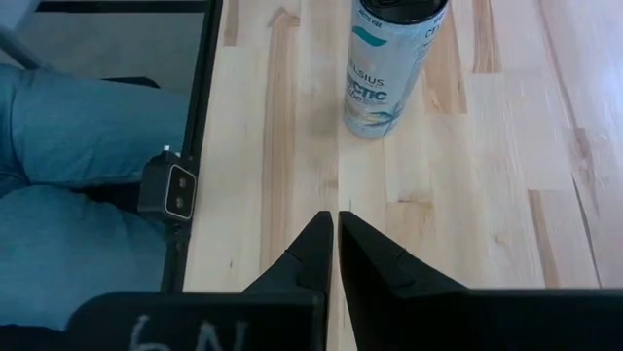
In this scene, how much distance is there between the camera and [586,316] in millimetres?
34

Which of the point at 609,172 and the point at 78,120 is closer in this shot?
the point at 609,172

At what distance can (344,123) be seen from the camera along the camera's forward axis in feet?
1.069

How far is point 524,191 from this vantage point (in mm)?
294

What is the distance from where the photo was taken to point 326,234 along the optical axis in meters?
0.085

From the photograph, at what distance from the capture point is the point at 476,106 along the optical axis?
323mm

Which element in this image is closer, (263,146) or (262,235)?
(262,235)

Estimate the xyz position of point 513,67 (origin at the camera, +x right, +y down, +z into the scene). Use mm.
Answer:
(217, -111, 334)

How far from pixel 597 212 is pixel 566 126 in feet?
0.283

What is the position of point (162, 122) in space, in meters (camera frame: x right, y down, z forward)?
(-0.207, -0.070, 0.443)

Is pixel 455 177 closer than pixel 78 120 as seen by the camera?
Yes

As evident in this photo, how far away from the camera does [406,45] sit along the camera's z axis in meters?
0.188

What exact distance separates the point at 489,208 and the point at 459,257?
0.180ft

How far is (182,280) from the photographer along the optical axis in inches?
11.27

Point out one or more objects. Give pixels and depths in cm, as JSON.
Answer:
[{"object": "white-and-blue can", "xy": [389, 62], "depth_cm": 20.4}]

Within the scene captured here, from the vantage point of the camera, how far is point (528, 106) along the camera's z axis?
320mm

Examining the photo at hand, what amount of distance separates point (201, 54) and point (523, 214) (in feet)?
1.224

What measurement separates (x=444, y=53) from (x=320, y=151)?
0.177 meters
